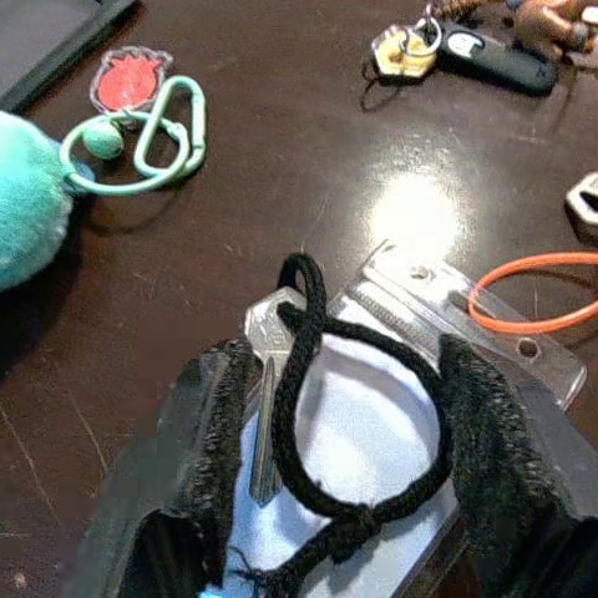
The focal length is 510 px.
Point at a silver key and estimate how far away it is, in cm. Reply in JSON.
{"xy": [267, 333], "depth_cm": 14.7}
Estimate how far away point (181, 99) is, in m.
0.216
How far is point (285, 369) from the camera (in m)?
0.128
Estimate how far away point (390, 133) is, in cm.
19.0
